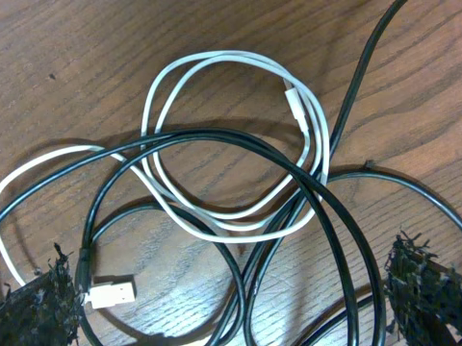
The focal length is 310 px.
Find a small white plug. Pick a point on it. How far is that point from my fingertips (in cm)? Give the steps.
Where the fingertips would meet: pixel (220, 286), depth ≈ 9.5 cm
Small white plug: pixel (107, 294), depth ≈ 19.2 cm
Forward = object depth - fingertip depth = 19.2 - 9.5 = 9.7 cm
Right of the fingertips ≈ -7.0 cm
Down from the fingertips ≈ 4.1 cm
Distance = sqrt(forward^2 + right^2 + down^2) = sqrt(9.7^2 + (-7.0)^2 + 4.1^2) = 12.6 cm
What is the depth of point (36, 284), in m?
0.08
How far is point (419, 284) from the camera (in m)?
0.08
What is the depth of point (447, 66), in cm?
17.8
